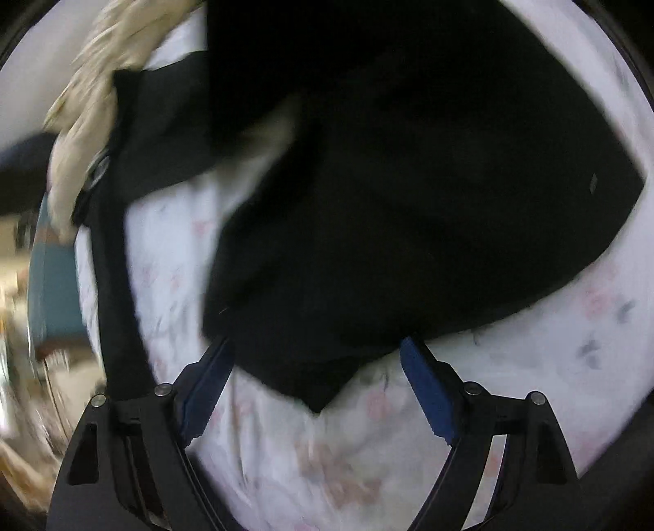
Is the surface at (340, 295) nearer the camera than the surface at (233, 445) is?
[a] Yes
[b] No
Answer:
a
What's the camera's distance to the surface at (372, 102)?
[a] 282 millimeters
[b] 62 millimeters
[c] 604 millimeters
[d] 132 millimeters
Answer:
d
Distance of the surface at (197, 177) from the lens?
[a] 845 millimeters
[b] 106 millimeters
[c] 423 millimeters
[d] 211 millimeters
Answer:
d
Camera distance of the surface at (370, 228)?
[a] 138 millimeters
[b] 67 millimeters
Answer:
a
